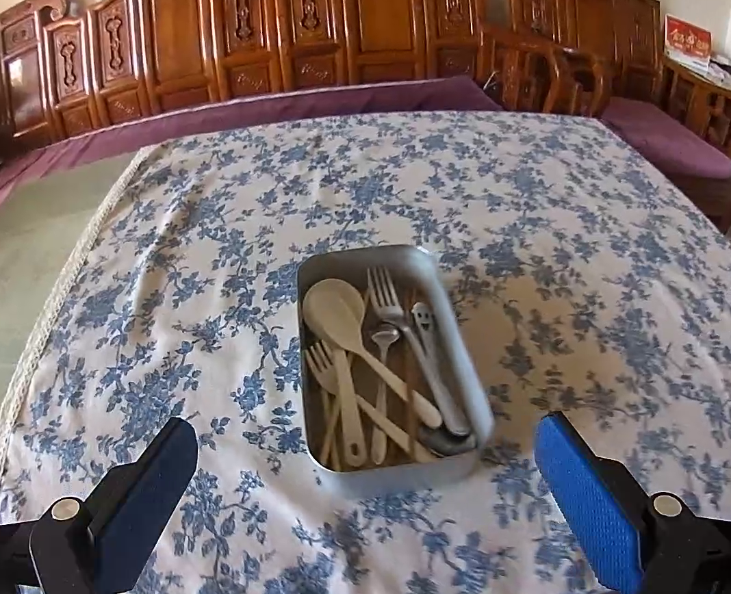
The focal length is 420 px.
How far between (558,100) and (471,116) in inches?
11.04

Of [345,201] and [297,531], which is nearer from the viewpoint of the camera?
[297,531]

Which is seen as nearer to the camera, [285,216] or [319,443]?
[319,443]

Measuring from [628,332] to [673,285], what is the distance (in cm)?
12.8

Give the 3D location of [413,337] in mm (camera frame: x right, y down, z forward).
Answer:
(41, 35, 359)

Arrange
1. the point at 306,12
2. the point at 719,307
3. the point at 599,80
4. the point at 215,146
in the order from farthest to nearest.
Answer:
the point at 306,12 > the point at 599,80 > the point at 215,146 > the point at 719,307

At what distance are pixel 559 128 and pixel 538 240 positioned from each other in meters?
0.425

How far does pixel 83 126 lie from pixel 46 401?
1402 millimetres

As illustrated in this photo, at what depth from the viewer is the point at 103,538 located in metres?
0.061

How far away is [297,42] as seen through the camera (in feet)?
3.945

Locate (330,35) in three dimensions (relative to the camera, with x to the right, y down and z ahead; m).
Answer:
(-0.115, -0.866, 1.198)

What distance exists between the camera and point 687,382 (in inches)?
12.64

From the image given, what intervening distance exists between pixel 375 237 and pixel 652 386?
0.342 m

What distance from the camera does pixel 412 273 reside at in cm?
40.5

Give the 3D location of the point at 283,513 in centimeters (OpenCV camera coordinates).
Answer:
(-5.9, 15.4, 26.8)

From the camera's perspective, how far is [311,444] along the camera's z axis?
29.0 cm

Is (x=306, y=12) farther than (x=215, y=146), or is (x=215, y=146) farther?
(x=306, y=12)

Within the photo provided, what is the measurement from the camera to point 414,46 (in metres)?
1.236

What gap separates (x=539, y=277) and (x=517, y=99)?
33.75 inches

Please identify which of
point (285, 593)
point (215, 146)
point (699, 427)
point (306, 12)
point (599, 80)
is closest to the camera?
point (285, 593)

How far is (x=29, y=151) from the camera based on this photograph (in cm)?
122.5

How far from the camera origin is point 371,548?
0.249 m

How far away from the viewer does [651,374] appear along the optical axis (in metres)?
0.332
